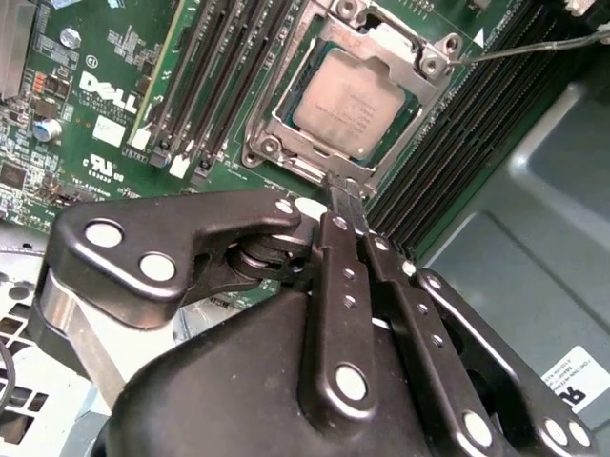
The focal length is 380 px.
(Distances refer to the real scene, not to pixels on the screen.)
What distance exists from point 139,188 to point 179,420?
6.59 inches

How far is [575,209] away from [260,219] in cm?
13.8

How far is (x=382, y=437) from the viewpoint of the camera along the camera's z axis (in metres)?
0.065

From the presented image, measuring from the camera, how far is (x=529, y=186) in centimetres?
18.3

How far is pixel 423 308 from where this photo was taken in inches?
3.80

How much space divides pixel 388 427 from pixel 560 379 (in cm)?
10.1

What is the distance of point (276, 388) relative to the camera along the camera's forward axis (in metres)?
0.064

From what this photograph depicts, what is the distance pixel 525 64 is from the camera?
17.7 centimetres

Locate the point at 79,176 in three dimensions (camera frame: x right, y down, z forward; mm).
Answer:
(-115, -25, 191)

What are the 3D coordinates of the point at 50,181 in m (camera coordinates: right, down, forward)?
(-0.129, -0.023, 0.190)

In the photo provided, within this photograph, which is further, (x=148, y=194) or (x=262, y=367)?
(x=148, y=194)

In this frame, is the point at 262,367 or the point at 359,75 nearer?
the point at 262,367

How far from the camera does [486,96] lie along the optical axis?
182mm

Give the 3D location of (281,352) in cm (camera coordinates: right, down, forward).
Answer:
(-0.4, 2.4, 7.1)

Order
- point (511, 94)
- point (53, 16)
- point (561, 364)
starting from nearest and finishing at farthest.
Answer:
point (561, 364), point (53, 16), point (511, 94)

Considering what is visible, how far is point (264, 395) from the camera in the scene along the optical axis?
6.1 centimetres

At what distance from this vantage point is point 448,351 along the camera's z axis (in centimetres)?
8.4

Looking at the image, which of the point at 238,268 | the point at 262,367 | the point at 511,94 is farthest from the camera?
the point at 511,94

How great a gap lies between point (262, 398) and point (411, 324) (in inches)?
1.65

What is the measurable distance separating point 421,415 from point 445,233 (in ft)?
0.532

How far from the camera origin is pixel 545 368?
138mm
